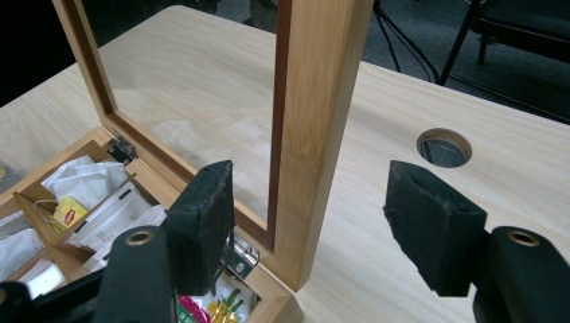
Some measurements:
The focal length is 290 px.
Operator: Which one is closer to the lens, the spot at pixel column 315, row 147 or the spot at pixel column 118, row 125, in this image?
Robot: It's the spot at pixel column 315, row 147.
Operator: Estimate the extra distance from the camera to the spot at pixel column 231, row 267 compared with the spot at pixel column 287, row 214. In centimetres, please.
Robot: Roughly 4.5 centimeters.
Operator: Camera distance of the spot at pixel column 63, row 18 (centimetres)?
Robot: Somewhere near 20.2 centimeters.
